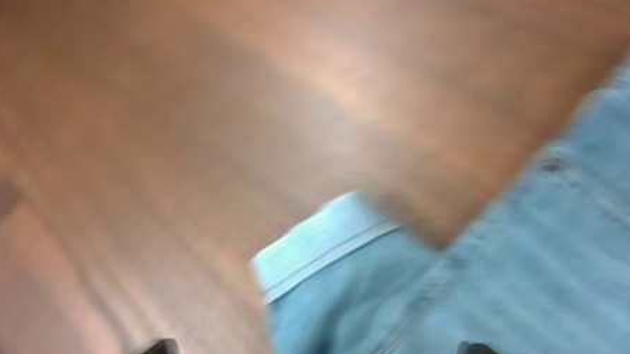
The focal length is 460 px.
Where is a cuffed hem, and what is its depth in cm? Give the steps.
Pixel: (348, 223)
Endpoints: (257, 277), (374, 209)
Size in pixels = √((374 - 257)² + (277 - 209)²) = 135 px
Actual size ≈ 8.9 cm
Distance from the camera = focal length × actual size / size in pixels = 460 × 8.9 / 135 = 30.3 cm
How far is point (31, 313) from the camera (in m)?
0.394
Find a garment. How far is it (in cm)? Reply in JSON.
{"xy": [610, 275], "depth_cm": 24.9}
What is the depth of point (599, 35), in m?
0.278
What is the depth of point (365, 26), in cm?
33.6
